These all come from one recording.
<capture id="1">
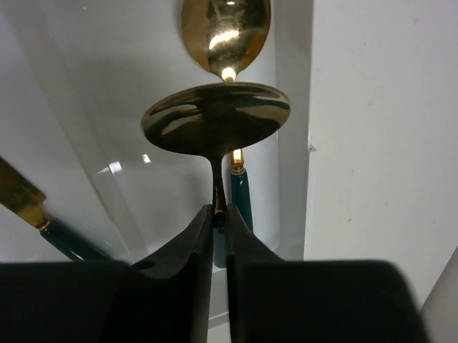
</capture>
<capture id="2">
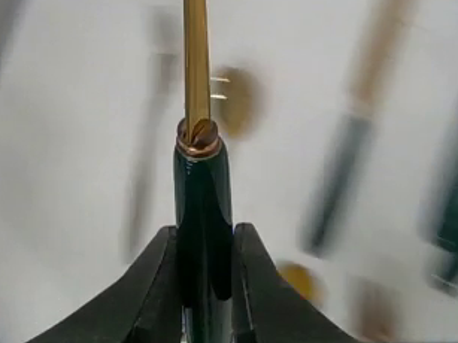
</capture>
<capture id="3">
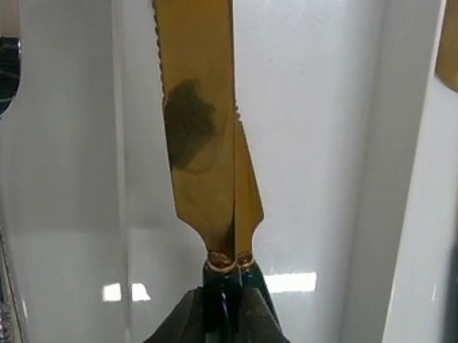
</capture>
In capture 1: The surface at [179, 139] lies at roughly 117 mm from the camera.
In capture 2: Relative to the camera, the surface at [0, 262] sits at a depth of 584 mm.
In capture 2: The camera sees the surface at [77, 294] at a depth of 497 mm.
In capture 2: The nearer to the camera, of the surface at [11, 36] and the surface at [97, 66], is the surface at [97, 66].
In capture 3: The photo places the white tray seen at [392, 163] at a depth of 167 mm.
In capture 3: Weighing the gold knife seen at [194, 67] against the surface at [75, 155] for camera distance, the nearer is the gold knife seen at [194, 67].
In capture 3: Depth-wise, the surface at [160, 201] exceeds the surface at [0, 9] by 31 mm.
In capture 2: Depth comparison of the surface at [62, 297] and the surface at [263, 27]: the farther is the surface at [62, 297].
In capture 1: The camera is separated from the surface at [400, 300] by 31 mm.
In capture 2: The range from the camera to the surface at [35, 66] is 580 mm.
